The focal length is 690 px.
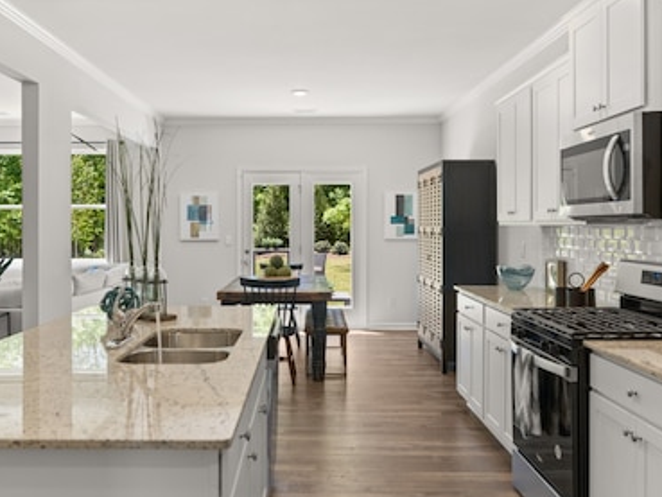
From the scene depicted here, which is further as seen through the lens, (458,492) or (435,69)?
(435,69)

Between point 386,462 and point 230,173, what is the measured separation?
17.3 ft

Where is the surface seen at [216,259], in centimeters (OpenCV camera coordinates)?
(-143, 13, 846)

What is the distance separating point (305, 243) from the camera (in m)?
8.52

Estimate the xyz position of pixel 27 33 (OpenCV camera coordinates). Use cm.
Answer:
(-197, -140, 432)

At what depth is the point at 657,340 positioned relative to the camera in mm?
2721

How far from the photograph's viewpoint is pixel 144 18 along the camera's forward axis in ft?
14.2

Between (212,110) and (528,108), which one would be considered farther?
(212,110)

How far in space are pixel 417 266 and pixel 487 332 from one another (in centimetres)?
430

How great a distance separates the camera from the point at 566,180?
3571 mm

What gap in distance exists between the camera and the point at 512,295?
4.49 meters

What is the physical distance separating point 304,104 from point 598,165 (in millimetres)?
4759

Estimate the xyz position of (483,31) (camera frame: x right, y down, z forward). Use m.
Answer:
(1.05, -1.50, 4.74)

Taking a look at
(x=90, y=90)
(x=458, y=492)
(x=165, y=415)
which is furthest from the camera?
(x=90, y=90)

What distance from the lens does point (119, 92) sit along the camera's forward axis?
6.51 m

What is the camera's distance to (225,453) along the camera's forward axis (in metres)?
1.61

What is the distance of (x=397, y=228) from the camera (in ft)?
28.0

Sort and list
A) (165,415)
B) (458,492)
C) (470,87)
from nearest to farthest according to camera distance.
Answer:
(165,415) < (458,492) < (470,87)

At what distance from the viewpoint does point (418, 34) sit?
4.79 meters

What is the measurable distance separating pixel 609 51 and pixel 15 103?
20.3 ft

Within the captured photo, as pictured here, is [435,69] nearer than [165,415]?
No

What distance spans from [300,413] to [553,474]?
7.07 feet

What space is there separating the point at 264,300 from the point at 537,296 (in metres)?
2.12
